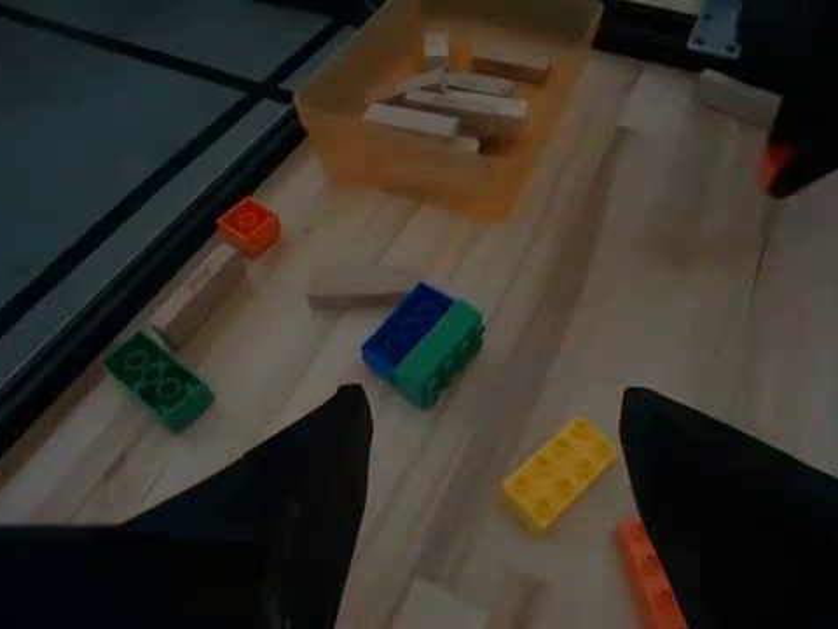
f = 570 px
**Question:** If the yellow brick @ column 575, row 456 were mistakenly moved to exactly where the orange brick @ column 248, row 224 is, would it shift to the right or left?
**Answer:** left

**Question:** If you listed the objects in the order a Hebrew reader scans a line, which comes last, the small blue block @ column 426, row 303 or the yellow brick @ column 575, row 456?
**Answer:** the small blue block

**Question:** Suppose the tan wooden block @ column 198, row 297 stays put and the small blue block @ column 426, row 303 is blown away from it. Would the small blue block @ column 426, row 303 drift to the right in the photo?
**Answer:** yes

